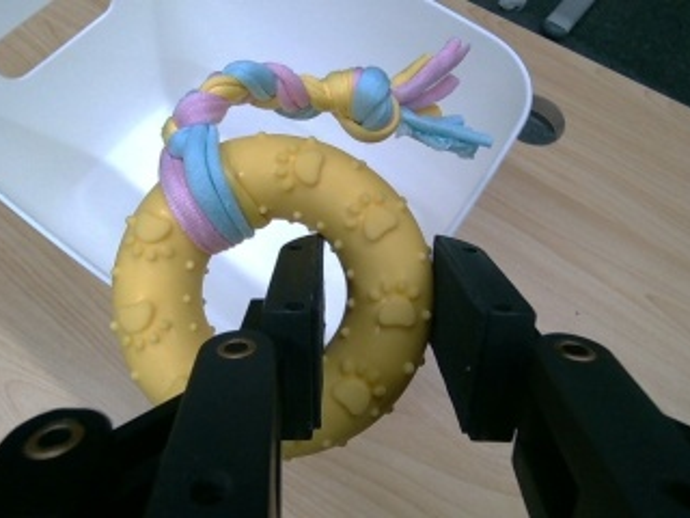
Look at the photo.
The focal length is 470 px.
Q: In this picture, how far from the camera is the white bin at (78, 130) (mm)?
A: roughly 316 mm
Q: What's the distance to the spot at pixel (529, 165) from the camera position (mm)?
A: roughly 358 mm
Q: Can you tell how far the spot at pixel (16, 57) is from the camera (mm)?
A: roughly 383 mm
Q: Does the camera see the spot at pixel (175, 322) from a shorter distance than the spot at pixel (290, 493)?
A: yes
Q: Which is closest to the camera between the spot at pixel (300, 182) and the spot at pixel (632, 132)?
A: the spot at pixel (300, 182)
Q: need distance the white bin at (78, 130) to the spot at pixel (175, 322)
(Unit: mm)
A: roughly 285 mm
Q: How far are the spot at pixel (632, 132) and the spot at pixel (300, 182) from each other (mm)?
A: roughly 375 mm
